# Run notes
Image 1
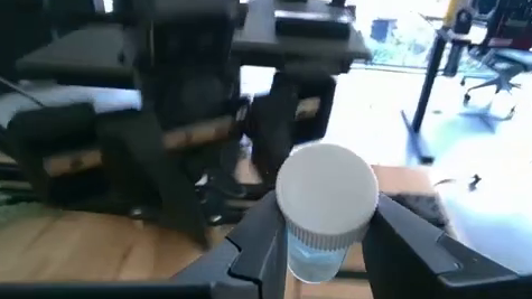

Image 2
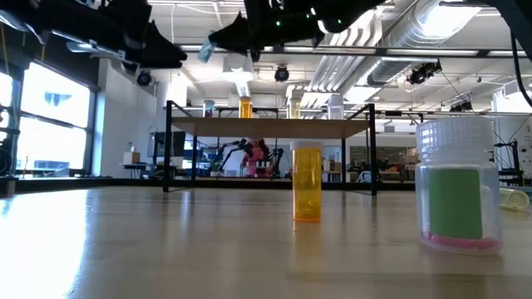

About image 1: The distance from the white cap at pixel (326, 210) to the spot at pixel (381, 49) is 366 centimeters.
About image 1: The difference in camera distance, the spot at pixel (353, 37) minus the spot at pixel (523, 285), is 80 centimeters.
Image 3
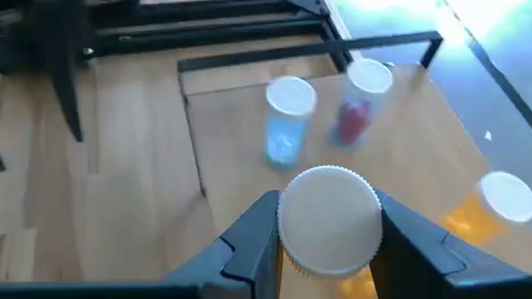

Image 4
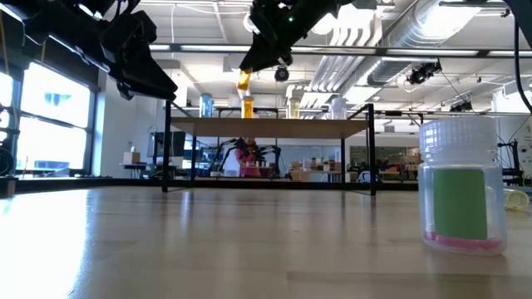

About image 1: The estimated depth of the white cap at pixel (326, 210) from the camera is 9 centimeters.
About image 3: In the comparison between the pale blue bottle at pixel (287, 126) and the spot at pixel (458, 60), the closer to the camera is the pale blue bottle at pixel (287, 126).
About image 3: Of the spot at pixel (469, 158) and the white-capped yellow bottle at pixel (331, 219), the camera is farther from the spot at pixel (469, 158).
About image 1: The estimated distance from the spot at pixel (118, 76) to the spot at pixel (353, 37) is 54 centimeters.
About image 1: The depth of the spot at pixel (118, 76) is 82 centimeters.
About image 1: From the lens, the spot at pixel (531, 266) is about 154 centimeters away.
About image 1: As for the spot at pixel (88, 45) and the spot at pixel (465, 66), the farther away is the spot at pixel (465, 66).
